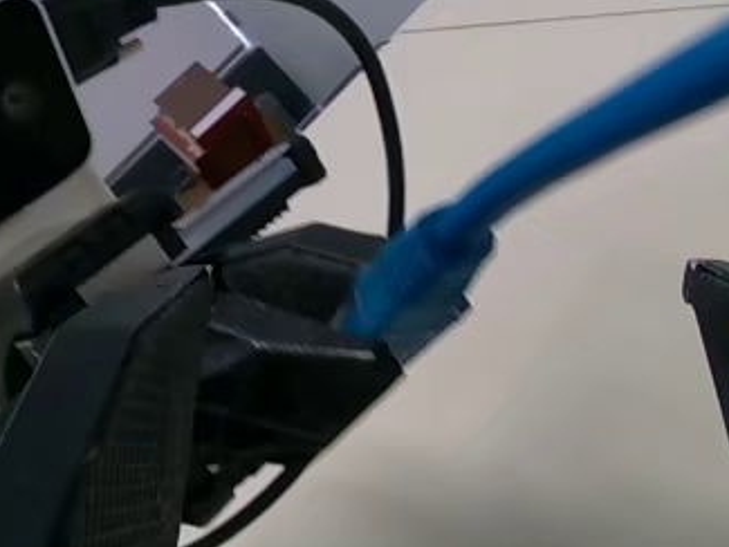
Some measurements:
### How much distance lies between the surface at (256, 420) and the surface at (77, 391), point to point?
Measured in 3D, the distance from the surface at (256, 420) to the surface at (77, 391) is 7.4 centimeters.

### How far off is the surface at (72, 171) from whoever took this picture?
From the viewpoint of this photo, the surface at (72, 171) is 17.7 centimeters away.

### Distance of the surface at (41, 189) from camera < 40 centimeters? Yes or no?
Yes

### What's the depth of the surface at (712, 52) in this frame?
The estimated depth of the surface at (712, 52) from the camera is 6.4 centimeters.

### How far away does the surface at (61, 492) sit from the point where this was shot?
The z-distance from the camera to the surface at (61, 492) is 6.2 centimeters.

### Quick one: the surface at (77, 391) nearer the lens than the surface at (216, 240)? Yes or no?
Yes

